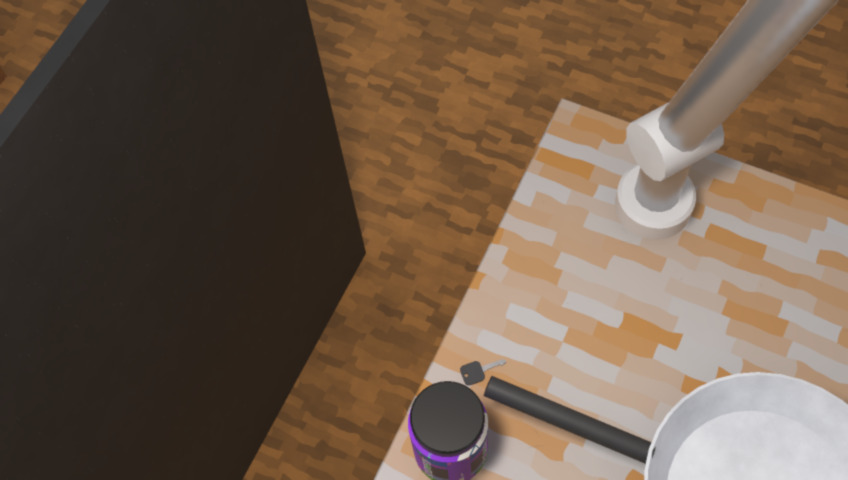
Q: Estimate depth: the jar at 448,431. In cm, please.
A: 93.9
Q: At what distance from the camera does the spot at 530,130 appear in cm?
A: 209.3
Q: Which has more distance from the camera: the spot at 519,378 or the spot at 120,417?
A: spot at 120,417
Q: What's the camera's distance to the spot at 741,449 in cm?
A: 102.9
